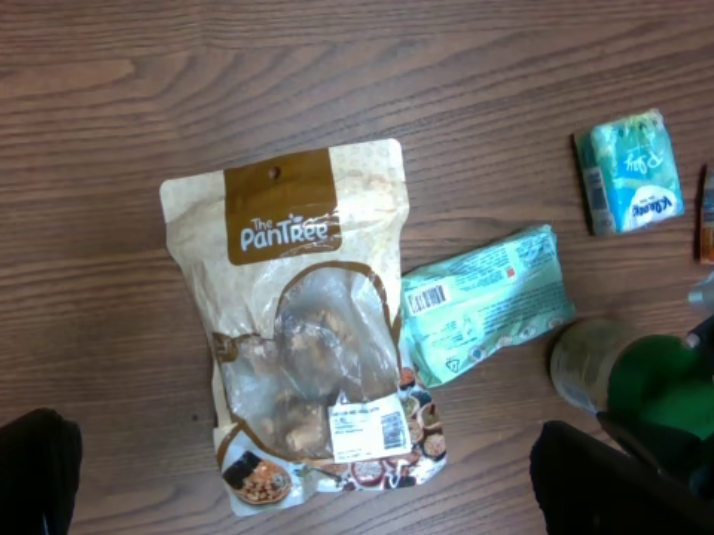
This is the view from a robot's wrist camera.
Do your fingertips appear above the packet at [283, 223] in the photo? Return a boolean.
false
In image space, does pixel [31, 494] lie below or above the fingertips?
below
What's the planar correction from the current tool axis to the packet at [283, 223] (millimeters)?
left: 12 mm; down: 31 mm
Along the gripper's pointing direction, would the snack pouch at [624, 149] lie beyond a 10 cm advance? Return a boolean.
true
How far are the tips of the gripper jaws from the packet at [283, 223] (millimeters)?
204 mm
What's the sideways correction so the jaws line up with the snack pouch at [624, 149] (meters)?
right: 0.213 m
